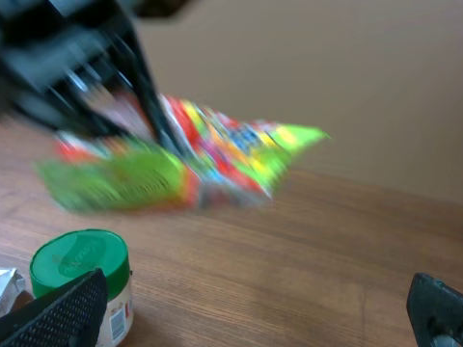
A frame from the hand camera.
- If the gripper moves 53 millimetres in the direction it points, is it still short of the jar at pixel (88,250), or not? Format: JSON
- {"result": true}
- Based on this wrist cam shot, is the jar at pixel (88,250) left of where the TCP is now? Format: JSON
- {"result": true}
